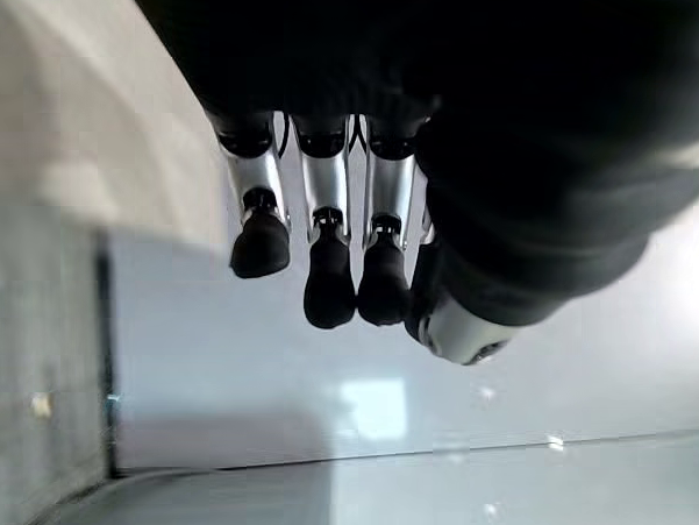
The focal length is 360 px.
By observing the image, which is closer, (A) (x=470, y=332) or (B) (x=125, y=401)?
(A) (x=470, y=332)

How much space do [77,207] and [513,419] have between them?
1.454 metres

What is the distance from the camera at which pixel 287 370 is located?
1246mm

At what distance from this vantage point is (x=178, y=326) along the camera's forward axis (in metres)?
1.234

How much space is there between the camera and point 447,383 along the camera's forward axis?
1.277 metres

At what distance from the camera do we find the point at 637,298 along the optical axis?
4.353 ft

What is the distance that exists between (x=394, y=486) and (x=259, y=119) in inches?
54.48

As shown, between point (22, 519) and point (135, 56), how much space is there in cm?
122.7

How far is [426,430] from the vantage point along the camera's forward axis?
1.261 metres

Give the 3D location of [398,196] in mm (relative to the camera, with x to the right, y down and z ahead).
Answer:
(17, -23, 129)

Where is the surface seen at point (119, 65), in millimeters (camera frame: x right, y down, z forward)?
(-117, -100, 199)

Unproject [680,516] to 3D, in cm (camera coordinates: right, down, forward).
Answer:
(122.5, 93.7, 123.2)

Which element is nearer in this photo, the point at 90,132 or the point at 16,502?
the point at 90,132

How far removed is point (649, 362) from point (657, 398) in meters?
0.144

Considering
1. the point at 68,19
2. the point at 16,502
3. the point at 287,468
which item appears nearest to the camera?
the point at 68,19

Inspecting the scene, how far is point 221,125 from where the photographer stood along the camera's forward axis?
103mm

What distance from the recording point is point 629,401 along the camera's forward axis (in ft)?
4.301

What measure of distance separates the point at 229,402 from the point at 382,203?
1.268 meters

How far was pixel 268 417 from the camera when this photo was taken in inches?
48.40

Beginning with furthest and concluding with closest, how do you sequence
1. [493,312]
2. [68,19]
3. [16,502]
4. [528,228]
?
[16,502]
[68,19]
[493,312]
[528,228]

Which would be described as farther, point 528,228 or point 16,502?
point 16,502

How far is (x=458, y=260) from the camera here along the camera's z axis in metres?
0.073

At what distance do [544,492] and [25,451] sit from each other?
158.5cm
